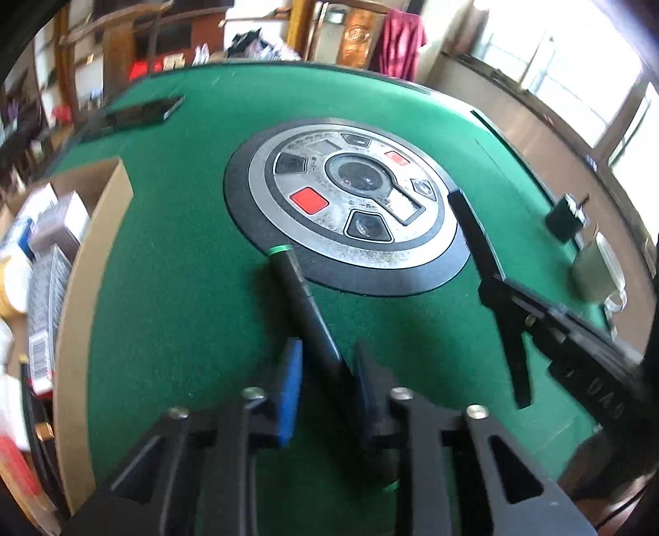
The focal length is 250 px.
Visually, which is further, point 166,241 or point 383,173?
point 383,173

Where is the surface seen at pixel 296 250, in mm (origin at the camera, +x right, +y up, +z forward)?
(-19, 18, 154)

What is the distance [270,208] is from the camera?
0.167 meters

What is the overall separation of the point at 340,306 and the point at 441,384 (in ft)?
0.249

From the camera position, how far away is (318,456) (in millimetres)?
100

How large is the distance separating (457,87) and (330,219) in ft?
5.813

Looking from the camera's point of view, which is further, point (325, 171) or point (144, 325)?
point (325, 171)

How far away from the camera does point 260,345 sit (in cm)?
12.3

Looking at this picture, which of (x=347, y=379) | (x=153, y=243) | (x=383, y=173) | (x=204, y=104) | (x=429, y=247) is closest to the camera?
(x=347, y=379)

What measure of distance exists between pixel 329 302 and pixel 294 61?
0.521m

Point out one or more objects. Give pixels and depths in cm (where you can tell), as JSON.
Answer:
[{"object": "green band", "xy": [280, 249]}, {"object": "round control panel", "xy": [350, 205], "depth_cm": 18.1}, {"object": "pale container", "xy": [597, 268]}, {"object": "open cardboard box", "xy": [82, 256]}, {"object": "black cylinder", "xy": [562, 217]}, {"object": "green felt table", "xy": [173, 268], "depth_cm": 13.3}]

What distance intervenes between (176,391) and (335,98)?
1.241 ft

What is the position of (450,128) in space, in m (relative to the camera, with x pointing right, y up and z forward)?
(0.206, 0.251, 0.333)

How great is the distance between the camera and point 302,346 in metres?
0.125

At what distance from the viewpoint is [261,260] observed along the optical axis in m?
0.147

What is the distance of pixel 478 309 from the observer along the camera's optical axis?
16.0 centimetres

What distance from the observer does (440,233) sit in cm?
18.8

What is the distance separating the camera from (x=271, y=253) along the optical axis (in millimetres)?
145
